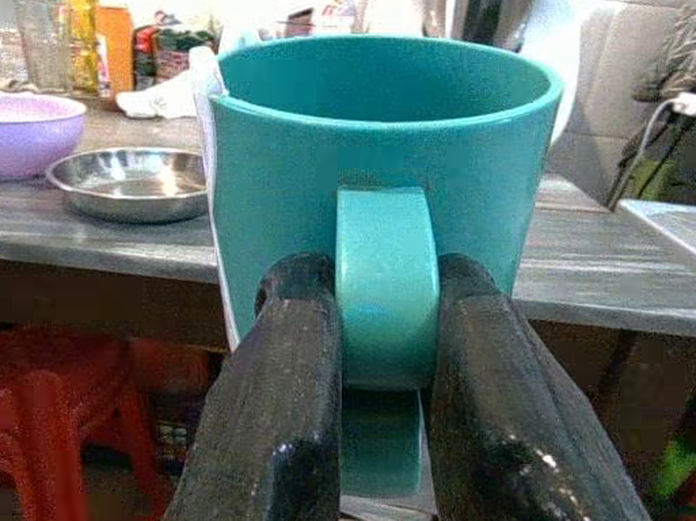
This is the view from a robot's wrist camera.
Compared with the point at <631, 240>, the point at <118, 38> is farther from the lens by 24.9 centimetres.
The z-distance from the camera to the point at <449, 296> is 7.8 centimetres.
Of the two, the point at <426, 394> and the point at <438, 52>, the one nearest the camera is the point at <426, 394>.
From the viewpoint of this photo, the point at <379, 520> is 81.7 centimetres away.
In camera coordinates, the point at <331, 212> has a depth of 9.7 centimetres.
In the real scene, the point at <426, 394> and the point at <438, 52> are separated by 10.3 centimetres, point to point.
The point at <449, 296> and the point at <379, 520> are 82.8 centimetres apart.
